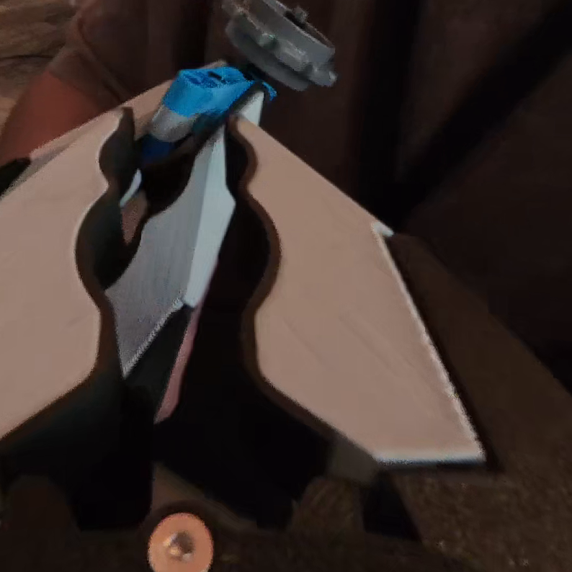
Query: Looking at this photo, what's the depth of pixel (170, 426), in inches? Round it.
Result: I'd say 12 in.
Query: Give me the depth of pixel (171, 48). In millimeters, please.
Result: Close to 349 mm.
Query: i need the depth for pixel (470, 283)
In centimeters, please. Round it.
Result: It's 36 cm away.
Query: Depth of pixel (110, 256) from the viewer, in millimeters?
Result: Roughly 103 mm.
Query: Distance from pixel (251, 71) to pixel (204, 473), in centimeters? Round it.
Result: Estimated: 21 cm.
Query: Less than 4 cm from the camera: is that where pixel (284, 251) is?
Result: No.
